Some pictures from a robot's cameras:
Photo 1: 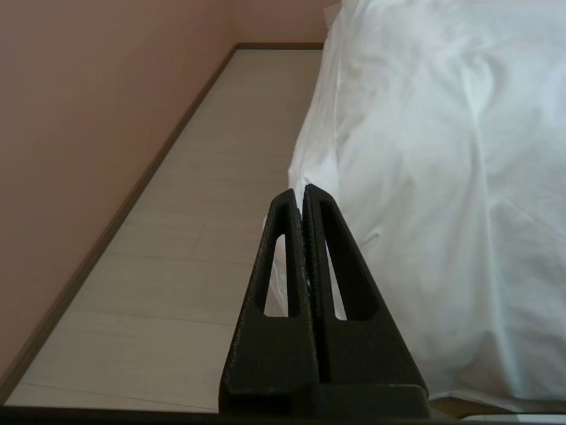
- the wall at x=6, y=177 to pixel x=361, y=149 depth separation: 288 mm
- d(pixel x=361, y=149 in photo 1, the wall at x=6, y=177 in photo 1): 721 mm
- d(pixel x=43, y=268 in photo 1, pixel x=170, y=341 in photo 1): 349 mm
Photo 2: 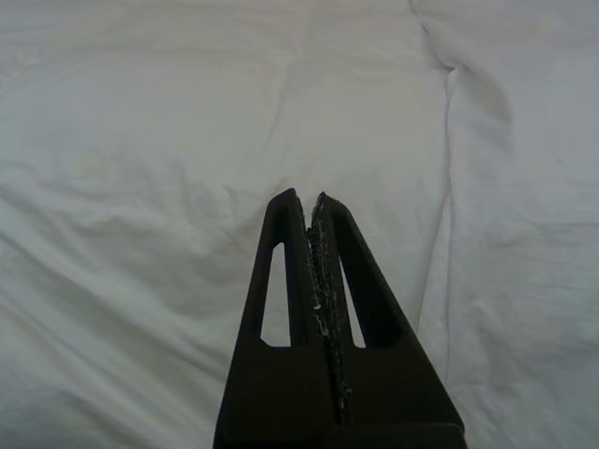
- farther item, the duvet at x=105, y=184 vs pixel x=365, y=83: Pixel x=365, y=83
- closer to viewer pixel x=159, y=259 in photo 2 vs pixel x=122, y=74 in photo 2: Pixel x=159, y=259 in photo 2
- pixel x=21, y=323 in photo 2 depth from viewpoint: 419 mm
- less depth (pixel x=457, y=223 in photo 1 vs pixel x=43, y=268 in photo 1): Pixel x=457, y=223 in photo 1
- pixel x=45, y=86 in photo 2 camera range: 481 mm
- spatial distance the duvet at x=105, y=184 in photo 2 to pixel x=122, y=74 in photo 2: 157 mm
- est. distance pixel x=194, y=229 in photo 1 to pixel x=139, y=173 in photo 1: 336 mm
